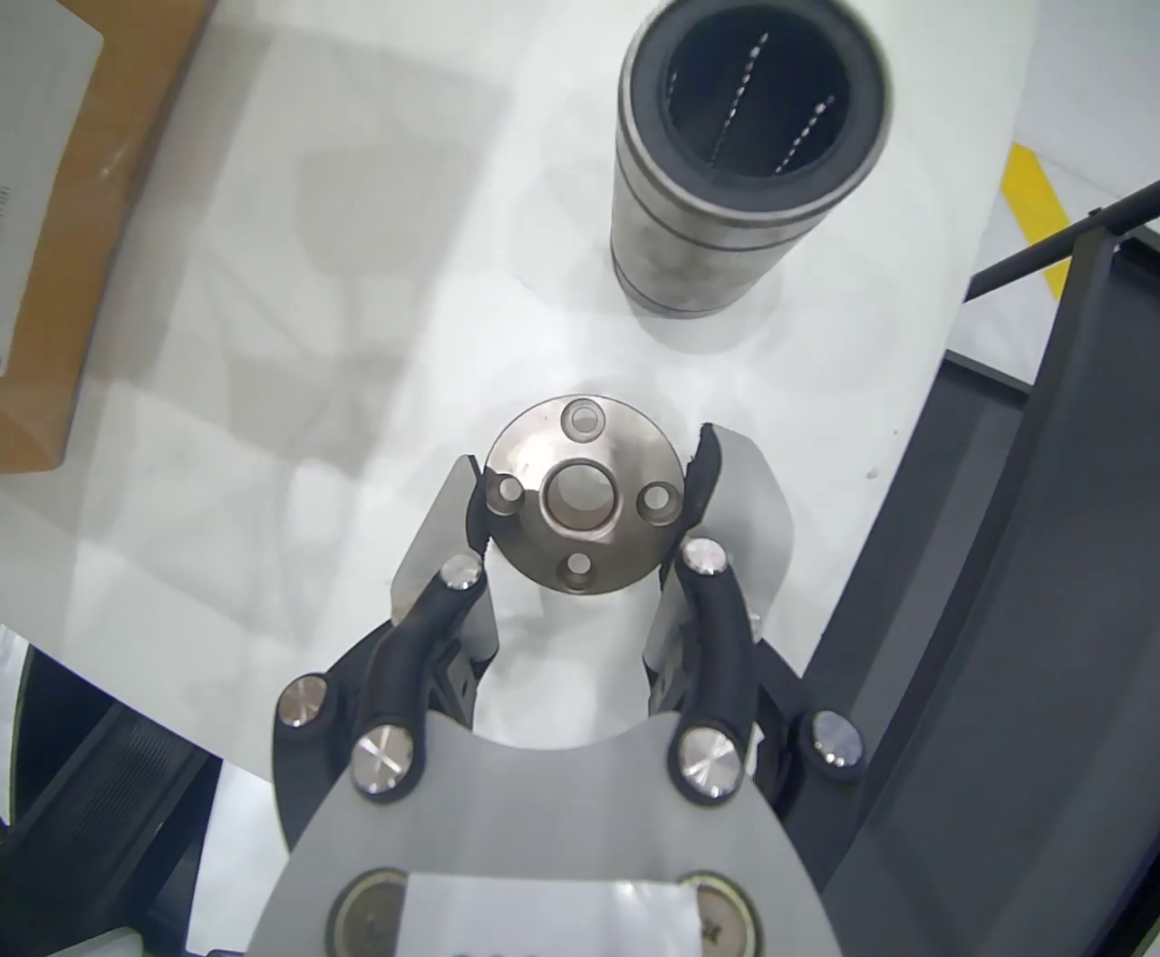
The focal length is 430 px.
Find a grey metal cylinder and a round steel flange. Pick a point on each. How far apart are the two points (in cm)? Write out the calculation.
Grey metal cylinder: pixel (749, 153), depth ≈ 10.8 cm
Round steel flange: pixel (585, 497), depth ≈ 11.3 cm
Offset in the image plane ≈ 10.1 cm
Depth offset = 11.3 - 10.8 = 0.5 cm
Straight-line distance = sqrt(offset in the image plane^2 + depth offset^2) = sqrt(10.1^2 + 0.5^2) = 10.1 cm
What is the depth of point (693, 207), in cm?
7.8
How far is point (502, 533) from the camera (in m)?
0.12
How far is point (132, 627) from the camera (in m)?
0.18
